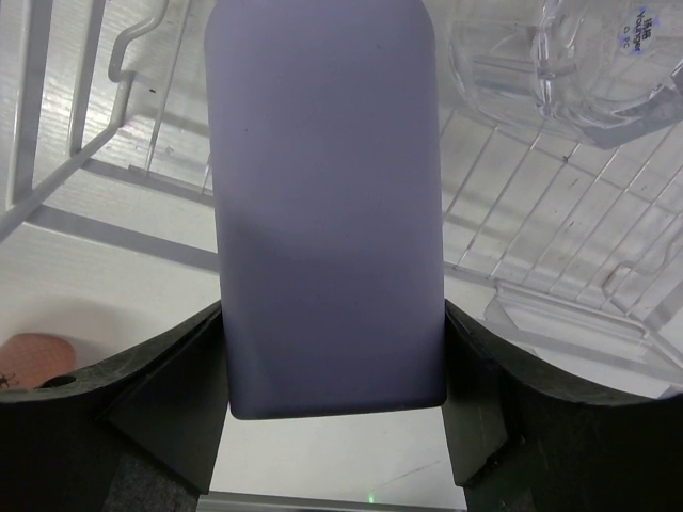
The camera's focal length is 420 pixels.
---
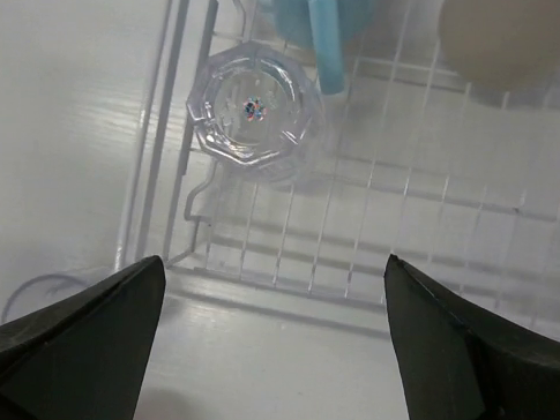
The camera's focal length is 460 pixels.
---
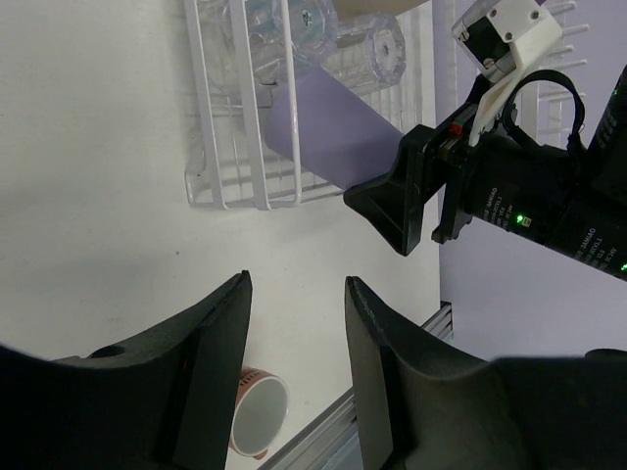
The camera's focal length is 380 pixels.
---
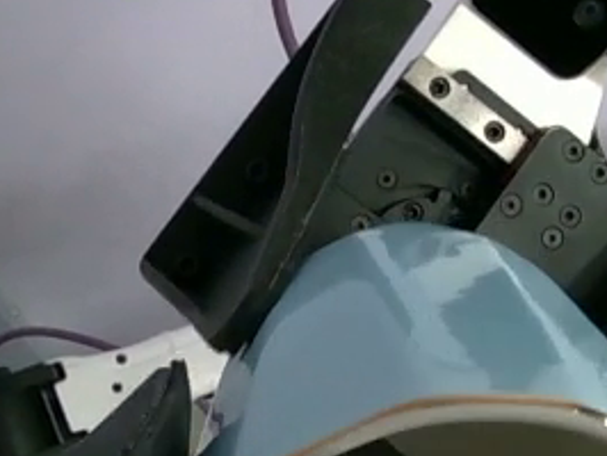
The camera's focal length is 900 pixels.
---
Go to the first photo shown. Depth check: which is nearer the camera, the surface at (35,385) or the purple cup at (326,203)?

The purple cup at (326,203)

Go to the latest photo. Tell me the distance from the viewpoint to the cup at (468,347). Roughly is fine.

116 mm

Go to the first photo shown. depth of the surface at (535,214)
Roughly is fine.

309 mm

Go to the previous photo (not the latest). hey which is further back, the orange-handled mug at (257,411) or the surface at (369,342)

The orange-handled mug at (257,411)

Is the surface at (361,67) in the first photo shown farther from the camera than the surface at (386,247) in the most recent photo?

Nope

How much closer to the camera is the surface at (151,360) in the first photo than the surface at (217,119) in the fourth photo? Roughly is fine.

700 mm

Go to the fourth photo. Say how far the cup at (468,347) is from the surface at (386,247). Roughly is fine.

57 mm

